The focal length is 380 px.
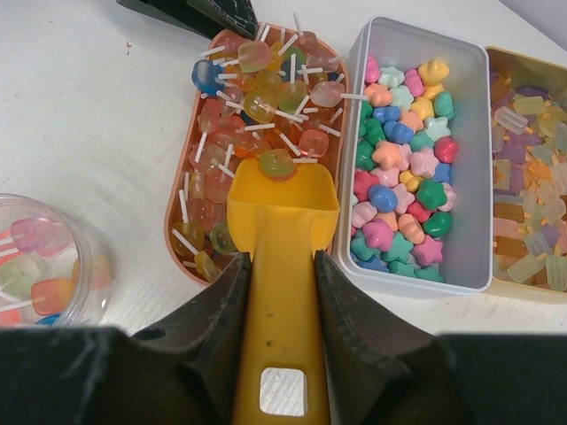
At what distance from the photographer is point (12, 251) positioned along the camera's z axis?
0.225m

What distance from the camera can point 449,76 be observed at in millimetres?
313

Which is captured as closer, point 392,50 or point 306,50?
point 306,50

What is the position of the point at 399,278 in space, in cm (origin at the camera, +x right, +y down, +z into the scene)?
(6.8, 3.9, 22.5)

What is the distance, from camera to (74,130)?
0.269 m

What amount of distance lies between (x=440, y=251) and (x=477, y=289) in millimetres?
62

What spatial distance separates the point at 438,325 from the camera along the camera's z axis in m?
0.285

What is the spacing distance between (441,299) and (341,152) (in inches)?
5.52

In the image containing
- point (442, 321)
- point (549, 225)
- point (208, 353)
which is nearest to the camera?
point (208, 353)

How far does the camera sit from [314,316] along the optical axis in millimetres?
111

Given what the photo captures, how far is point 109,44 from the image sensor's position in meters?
0.291

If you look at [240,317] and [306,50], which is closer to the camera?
[240,317]

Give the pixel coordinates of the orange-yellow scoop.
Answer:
[283, 208]

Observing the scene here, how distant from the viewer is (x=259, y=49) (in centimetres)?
25.0

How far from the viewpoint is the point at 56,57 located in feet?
0.919

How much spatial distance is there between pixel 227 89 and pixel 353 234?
0.132 metres

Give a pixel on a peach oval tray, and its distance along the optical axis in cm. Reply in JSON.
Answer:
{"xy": [175, 186], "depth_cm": 22.8}

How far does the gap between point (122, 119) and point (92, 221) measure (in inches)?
3.05

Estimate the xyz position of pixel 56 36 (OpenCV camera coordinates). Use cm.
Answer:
(-16.9, -13.1, 28.5)
